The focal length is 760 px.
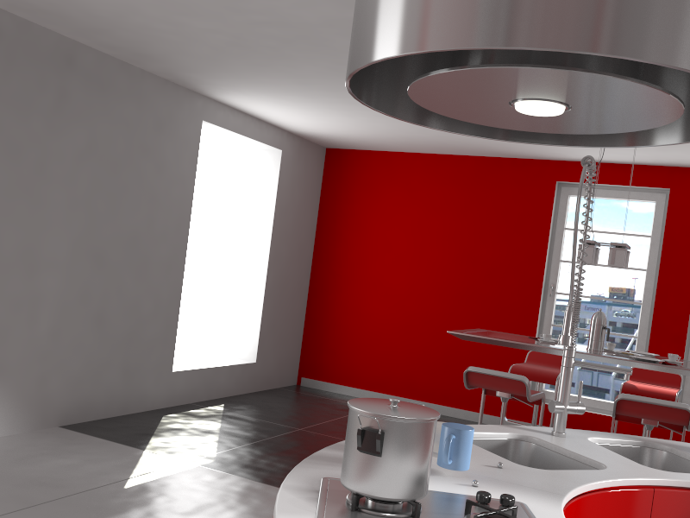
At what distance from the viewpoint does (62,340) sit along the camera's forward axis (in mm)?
5235

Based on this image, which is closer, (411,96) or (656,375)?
(411,96)

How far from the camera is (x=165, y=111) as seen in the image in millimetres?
5948

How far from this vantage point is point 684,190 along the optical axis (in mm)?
6781

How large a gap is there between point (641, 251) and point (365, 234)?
273 centimetres

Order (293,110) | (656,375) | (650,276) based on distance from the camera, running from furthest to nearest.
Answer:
(650,276)
(293,110)
(656,375)

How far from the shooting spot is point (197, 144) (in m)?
6.35

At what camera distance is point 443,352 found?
7637 millimetres

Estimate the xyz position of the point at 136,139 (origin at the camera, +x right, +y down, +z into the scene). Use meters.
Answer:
(-1.54, -0.88, 5.70)

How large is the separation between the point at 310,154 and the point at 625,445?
19.3 feet

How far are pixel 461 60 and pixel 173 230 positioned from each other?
17.1ft

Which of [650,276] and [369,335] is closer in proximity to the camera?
[650,276]

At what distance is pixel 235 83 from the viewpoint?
5747mm

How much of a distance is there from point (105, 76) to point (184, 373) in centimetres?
253

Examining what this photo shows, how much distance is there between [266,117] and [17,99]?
2.64 metres

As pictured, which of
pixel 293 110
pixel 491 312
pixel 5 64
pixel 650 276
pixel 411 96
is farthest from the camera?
pixel 491 312

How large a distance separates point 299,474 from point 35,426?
13.1ft

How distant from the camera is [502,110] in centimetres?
133

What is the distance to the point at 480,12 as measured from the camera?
3.23 feet

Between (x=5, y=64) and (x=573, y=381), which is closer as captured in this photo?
(x=5, y=64)

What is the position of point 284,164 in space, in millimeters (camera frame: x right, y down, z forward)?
(-602, -933, 7611)

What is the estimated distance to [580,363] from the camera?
2.52 meters

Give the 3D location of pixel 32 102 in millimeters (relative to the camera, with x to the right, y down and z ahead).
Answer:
(-1952, -976, 4822)
